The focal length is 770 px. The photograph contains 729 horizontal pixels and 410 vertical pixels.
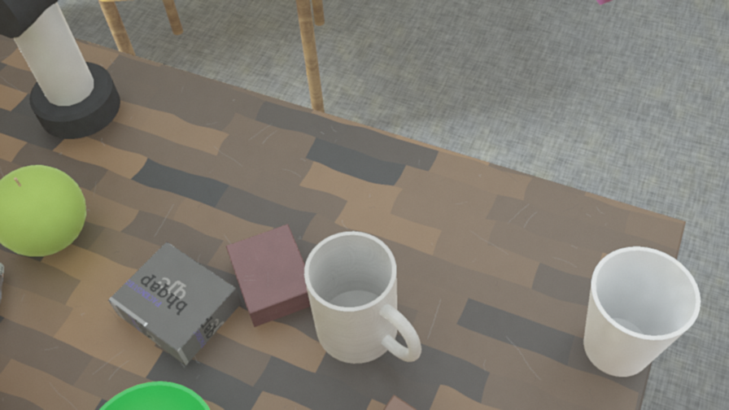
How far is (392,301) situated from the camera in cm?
59.5

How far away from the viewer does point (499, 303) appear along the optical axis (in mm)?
669

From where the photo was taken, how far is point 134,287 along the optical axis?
0.661 metres

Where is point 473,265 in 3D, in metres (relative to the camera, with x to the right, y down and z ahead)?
(0.098, 0.054, 0.692)

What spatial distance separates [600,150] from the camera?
1763mm

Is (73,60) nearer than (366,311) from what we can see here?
No

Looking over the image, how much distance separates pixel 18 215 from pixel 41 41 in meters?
0.169

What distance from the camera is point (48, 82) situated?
75.4cm

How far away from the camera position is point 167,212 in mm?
741

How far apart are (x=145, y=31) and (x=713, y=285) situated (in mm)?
1528

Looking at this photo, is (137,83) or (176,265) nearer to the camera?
(176,265)

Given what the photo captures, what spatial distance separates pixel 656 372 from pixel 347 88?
3.169ft

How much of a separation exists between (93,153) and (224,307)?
0.249m

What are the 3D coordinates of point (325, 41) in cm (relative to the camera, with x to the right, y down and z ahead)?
(-10.3, -42.6, 201.1)

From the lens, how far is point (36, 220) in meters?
0.664

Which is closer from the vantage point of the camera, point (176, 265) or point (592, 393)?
point (592, 393)

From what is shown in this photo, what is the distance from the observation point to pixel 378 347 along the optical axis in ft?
2.069
